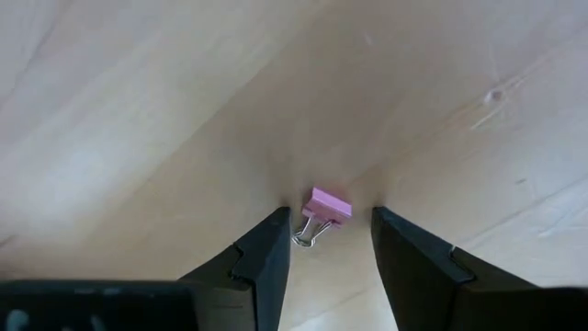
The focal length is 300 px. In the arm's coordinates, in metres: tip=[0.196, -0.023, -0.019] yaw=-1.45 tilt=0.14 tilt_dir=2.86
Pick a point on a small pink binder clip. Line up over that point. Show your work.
Small pink binder clip: pixel (327, 207)
Spot straight below the gripper: (324, 220)
Offset right in the picture ≈ 0.001 m
Offset up in the picture ≈ 0.008 m
Picture right, in the arm's axes = (cos(yaw), sin(yaw)) = (cos(-1.45), sin(-1.45)) = (0.121, -0.993)
Picture up, in the arm's axes = (-sin(yaw), cos(yaw)) = (0.993, 0.121)
Move = offset right × picture right + offset up × picture up = 0.001 × (0.121, -0.993) + 0.008 × (0.993, 0.121) = (0.008, 0.000) m
Target = tip + move = (0.196, -0.023) + (0.008, 0.000) = (0.204, -0.023) m
Length of the move = √(0.008² + 0.000²) = 0.008 m
Lined up already (within 0.02 m)? 0.008 < 0.02, so yes
